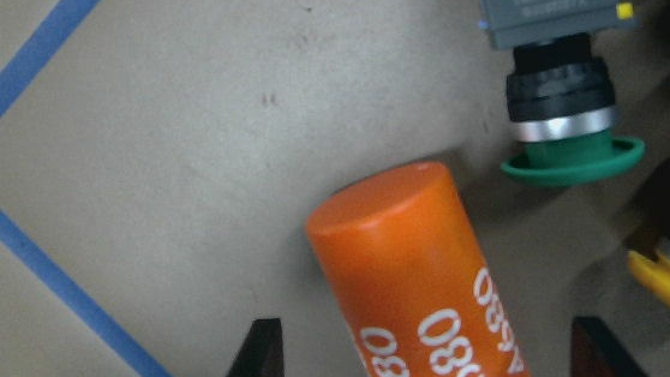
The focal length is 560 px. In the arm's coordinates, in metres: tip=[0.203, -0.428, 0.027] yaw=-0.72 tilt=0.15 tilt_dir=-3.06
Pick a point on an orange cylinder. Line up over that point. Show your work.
Orange cylinder: pixel (393, 240)
Going straight down, the gripper lands at: (430, 331)
Error right in the picture ≈ -0.010 m
Error up in the picture ≈ 0.033 m
Picture right, in the arm's axes = (cos(yaw), sin(yaw)) = (cos(-0.72), sin(-0.72)) = (0.752, -0.659)
Picture up, in the arm's axes = (-sin(yaw), cos(yaw)) = (0.659, 0.752)
Move = error right × picture right + error up × picture up = -0.010 × (0.752, -0.659) + 0.033 × (0.659, 0.752) = (0.014, 0.031) m
Goal = tip + move = (0.203, -0.428) + (0.014, 0.031) = (0.217, -0.397) m
Length of the move = √(0.014² + 0.031²) = 0.034 m
Lined up before the move (within 0.02 m)? 0.034 ≥ 0.02, so no
